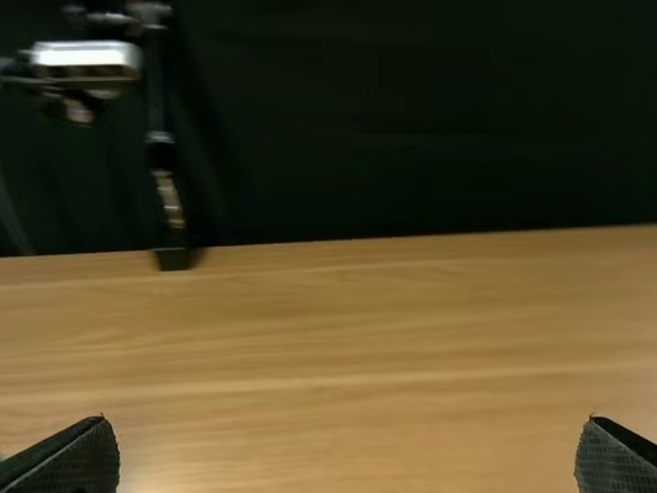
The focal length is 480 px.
shallower of the surface at (491, 226) and the surface at (535, 53) - the surface at (535, 53)
shallower of the surface at (165, 380) and the surface at (248, 149) - the surface at (165, 380)
the surface at (48, 126) z distance from camera - 67 cm
the surface at (242, 180) depth estimate - 71 cm
depth of the surface at (593, 159) - 66 cm
straight-line distance the surface at (248, 149) to the surface at (535, 53) - 39 cm
spatial distance the surface at (242, 180) to the surface at (593, 159) - 50 cm
